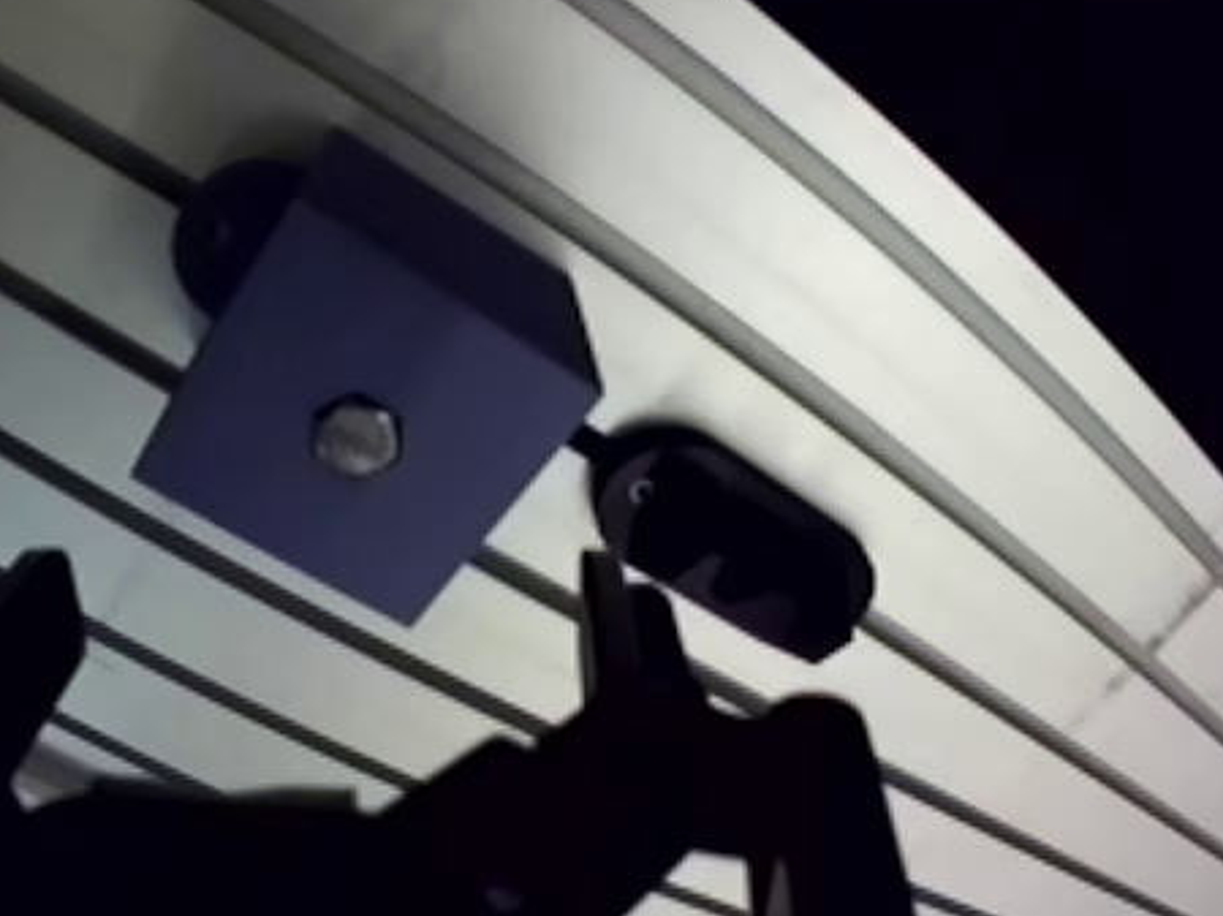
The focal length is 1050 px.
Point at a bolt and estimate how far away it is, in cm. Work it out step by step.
Pixel: (357, 438)
Opposite edges: (313, 438), (400, 438)
Apparent span = 400 - 313 = 87 px
Real span ≈ 1.8 cm
Depth = focal length × real span / apparent span = 1050 × 1.8 / 87 = 21.7 cm
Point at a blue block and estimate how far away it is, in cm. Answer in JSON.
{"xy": [419, 324], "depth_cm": 20.6}
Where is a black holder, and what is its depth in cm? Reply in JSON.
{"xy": [735, 542], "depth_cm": 28.6}
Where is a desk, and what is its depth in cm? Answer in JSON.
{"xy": [832, 324], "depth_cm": 28.5}
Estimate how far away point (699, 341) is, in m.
0.287
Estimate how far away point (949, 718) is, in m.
0.367
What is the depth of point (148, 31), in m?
0.237
